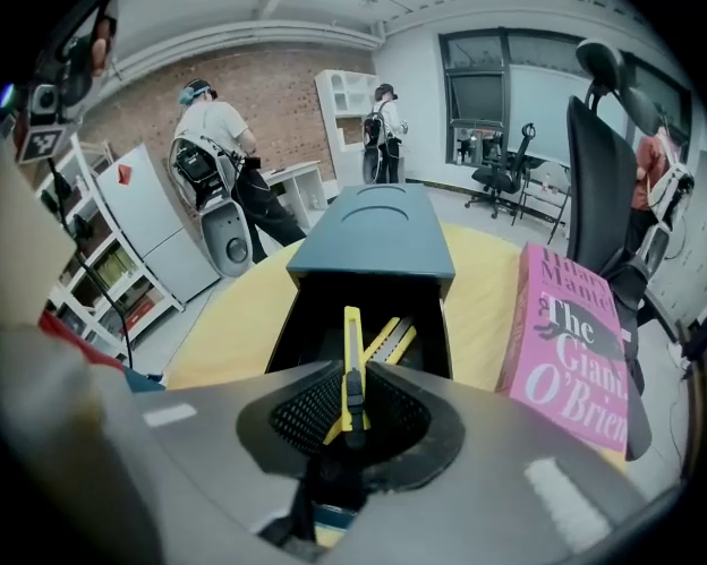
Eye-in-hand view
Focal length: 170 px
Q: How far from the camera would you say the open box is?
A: 0.6 ft
